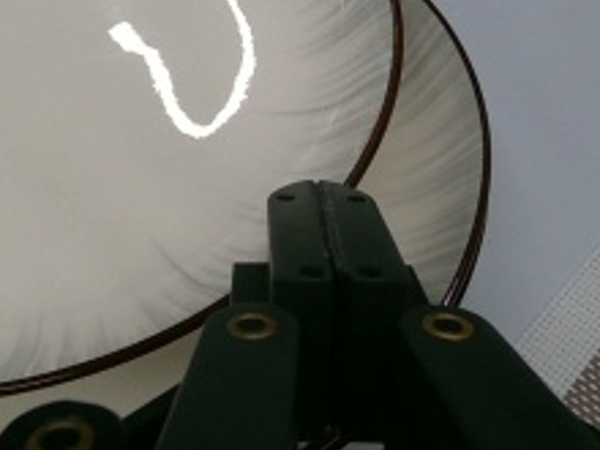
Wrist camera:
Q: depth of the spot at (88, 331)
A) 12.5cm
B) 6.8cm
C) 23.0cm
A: A) 12.5cm
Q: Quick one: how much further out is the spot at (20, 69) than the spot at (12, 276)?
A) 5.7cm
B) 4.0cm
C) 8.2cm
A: B) 4.0cm
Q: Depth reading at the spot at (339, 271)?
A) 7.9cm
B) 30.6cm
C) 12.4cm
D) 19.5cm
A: A) 7.9cm
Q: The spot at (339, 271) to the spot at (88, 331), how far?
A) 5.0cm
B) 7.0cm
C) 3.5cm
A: B) 7.0cm
